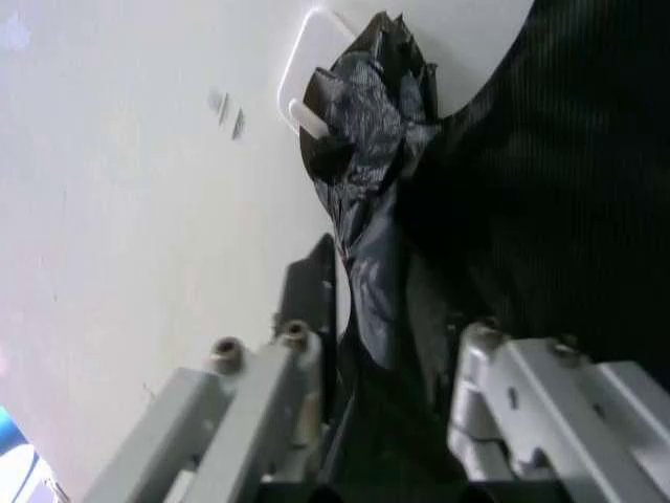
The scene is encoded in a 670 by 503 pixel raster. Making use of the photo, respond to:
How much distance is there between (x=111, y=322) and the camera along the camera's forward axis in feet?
1.225

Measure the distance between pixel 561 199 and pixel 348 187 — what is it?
0.290 feet

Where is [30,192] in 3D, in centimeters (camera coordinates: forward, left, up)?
(37.5, 33.9, 5.5)

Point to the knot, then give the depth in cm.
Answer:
[365,95], 13.3 cm

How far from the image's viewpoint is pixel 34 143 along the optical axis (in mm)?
343

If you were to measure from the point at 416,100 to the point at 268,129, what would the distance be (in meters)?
0.106

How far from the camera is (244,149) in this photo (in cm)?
22.3

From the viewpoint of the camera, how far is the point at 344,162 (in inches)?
5.47

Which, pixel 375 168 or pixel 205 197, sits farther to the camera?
pixel 205 197

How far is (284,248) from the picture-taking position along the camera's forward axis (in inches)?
9.08

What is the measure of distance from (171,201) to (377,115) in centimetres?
20.4

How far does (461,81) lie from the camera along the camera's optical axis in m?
0.153

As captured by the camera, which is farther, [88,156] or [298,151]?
[88,156]

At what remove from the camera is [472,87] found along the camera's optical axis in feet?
0.496

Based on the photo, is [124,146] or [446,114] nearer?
[446,114]

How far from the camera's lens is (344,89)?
13.7 cm

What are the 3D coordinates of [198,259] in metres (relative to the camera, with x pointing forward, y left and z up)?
(0.276, 0.110, -0.001)

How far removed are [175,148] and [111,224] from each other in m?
0.121
